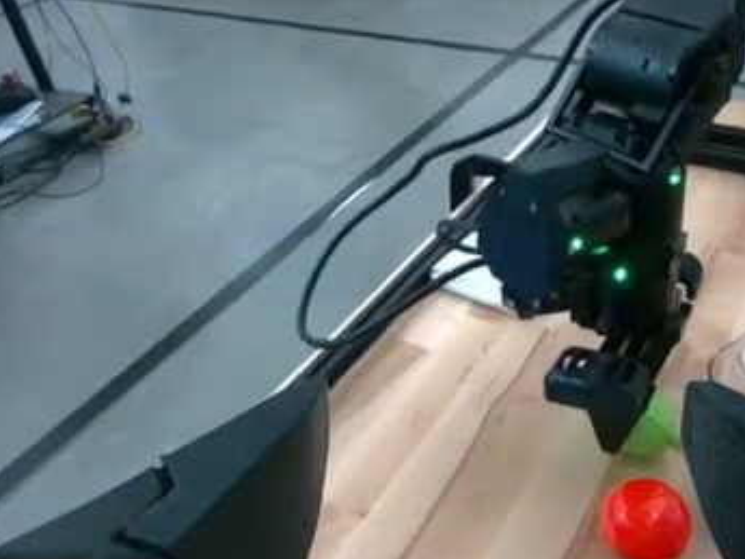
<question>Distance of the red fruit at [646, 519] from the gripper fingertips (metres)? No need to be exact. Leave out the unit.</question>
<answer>0.33</answer>
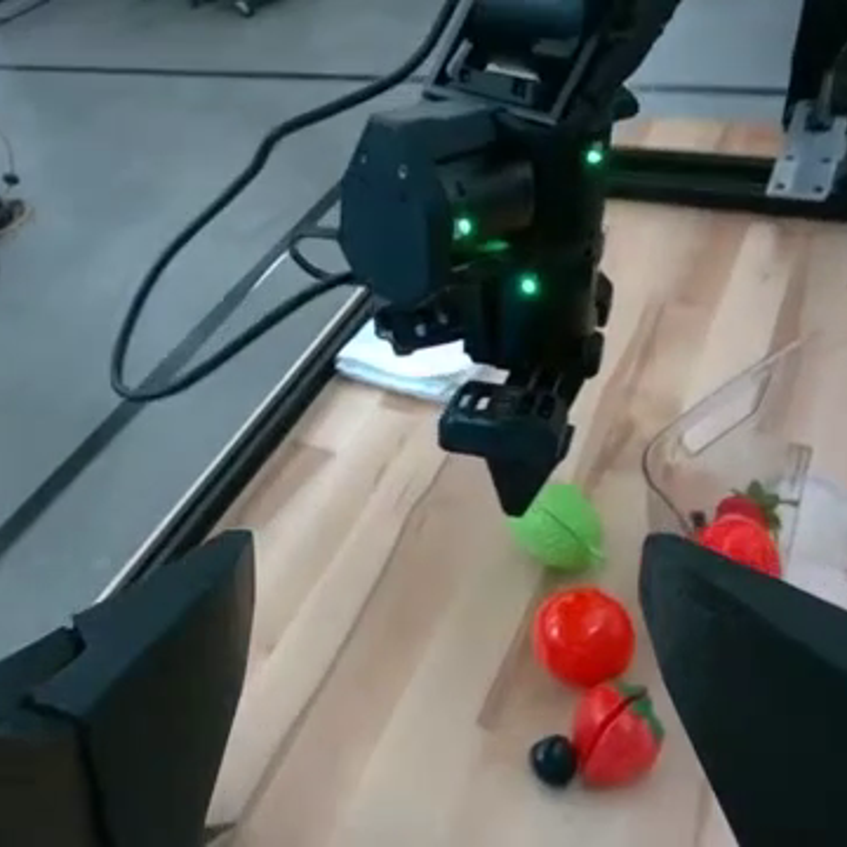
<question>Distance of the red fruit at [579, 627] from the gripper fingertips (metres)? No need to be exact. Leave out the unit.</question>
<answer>0.32</answer>
